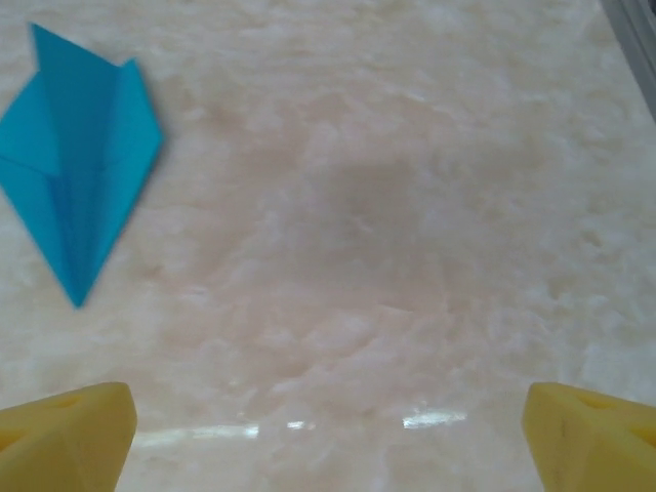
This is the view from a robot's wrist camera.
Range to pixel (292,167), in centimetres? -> Roughly 29.3 cm
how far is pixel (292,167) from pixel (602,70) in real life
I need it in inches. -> Roughly 10.7 in
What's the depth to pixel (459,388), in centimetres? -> Roughly 24.3 cm
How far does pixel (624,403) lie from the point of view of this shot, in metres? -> Roughly 0.078 m
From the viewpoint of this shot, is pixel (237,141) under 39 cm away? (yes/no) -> Yes
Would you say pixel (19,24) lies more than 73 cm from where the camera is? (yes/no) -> No
